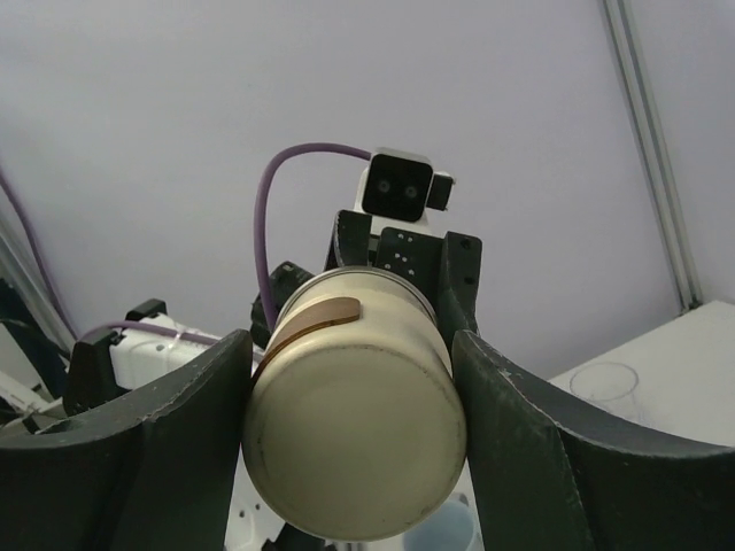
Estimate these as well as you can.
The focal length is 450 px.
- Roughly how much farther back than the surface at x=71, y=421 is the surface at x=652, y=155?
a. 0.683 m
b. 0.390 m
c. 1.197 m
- a.
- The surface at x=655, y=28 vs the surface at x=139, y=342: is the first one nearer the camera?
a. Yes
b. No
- b.
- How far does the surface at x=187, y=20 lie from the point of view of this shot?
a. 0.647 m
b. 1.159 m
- a.
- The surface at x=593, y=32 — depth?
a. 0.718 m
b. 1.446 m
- a.
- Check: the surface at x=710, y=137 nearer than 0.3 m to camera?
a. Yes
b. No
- b.
